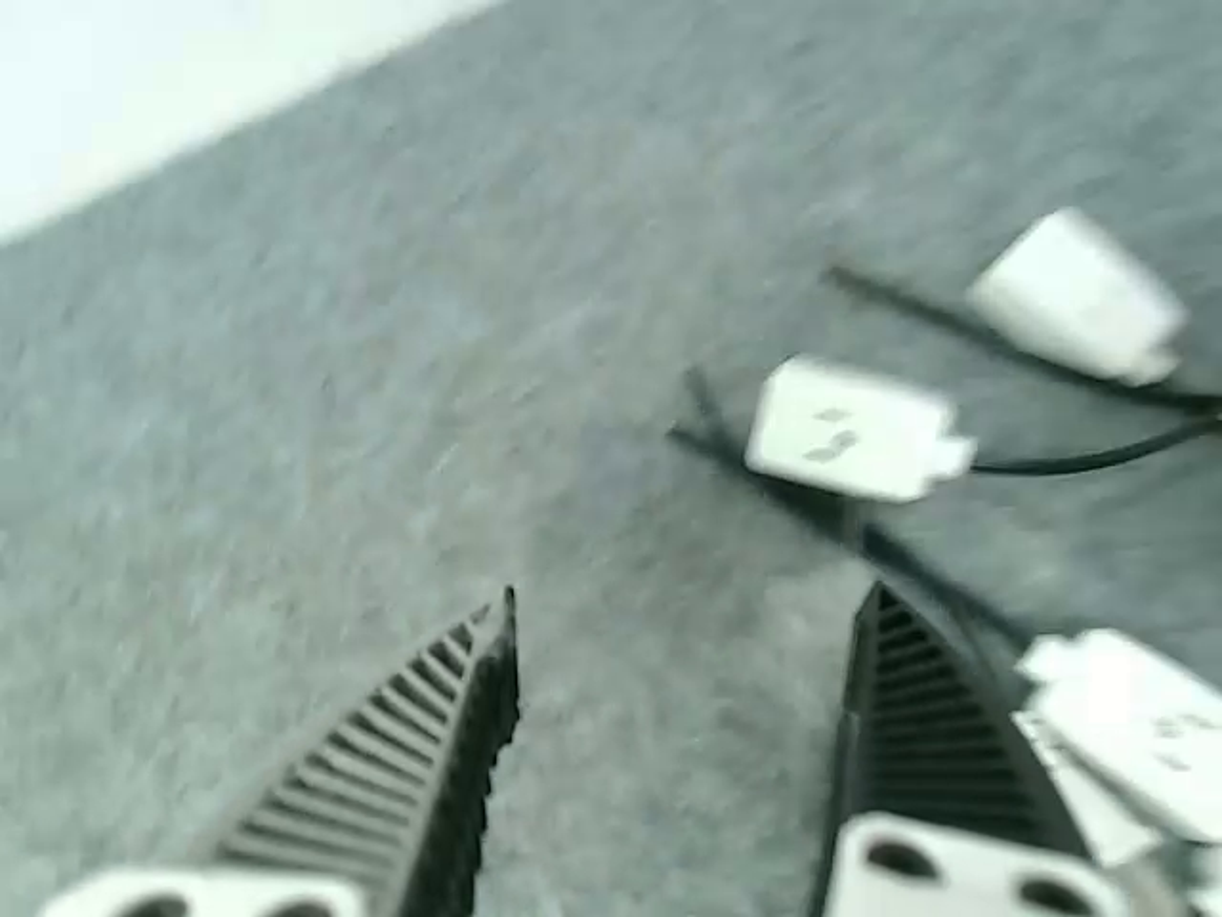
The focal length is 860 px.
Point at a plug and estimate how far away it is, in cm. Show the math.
Position in the image: (1062, 295)
Edge pixels: (1010, 246), (1163, 377)
Span in pixels = sqrt((1163 - 1010)^2 + (377 - 246)^2) = 201 px
Physical span ≈ 5.8 cm
Distance from the camera = focal length * physical span / span in pixels = 860 * 5.8 / 201 = 24.8 cm
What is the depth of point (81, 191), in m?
0.35
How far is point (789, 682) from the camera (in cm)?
23.9
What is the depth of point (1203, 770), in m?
0.20
